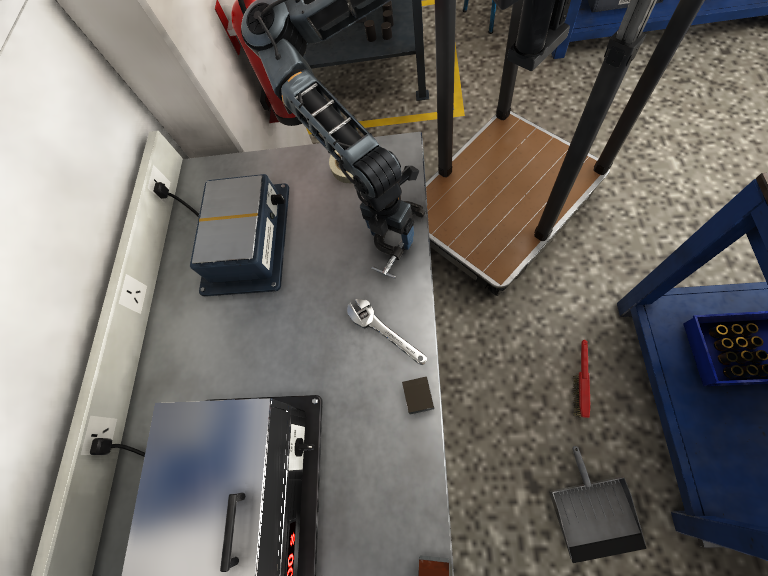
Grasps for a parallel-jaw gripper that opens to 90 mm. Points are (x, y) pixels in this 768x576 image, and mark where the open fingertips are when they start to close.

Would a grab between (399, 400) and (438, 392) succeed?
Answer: Yes

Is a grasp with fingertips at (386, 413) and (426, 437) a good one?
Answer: No

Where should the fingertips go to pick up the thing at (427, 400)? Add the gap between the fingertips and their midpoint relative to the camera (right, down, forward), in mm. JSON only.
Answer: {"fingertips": [[401, 400], [435, 392]], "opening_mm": 70, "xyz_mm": [68, 214, 800]}

